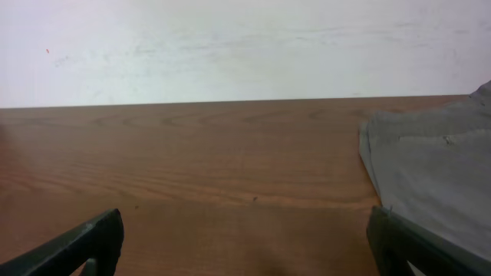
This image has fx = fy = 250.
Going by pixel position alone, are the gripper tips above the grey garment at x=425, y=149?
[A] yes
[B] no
[B]
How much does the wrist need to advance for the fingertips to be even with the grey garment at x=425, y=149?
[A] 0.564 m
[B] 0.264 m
[B]
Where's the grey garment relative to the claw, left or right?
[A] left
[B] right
[B]
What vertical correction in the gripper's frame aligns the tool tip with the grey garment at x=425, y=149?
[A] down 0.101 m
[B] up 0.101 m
[A]
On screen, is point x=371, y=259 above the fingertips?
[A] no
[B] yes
[A]
